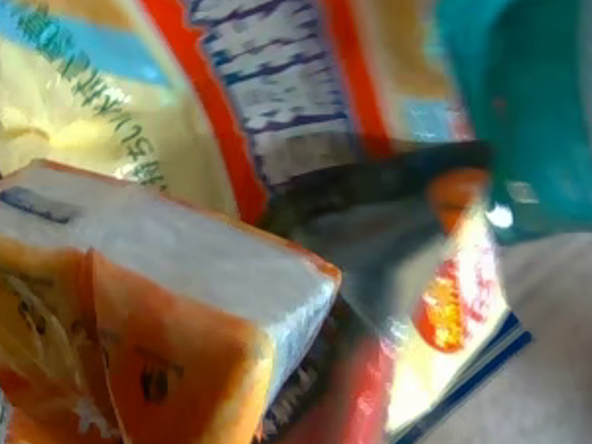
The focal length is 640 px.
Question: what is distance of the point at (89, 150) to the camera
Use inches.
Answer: Close to 6.1 in.

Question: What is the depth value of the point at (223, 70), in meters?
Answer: It's 0.152 m away.

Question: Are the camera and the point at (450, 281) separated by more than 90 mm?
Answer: yes

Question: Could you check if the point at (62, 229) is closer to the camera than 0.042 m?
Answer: no

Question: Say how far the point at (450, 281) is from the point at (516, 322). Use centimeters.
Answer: They're about 6.4 cm apart.

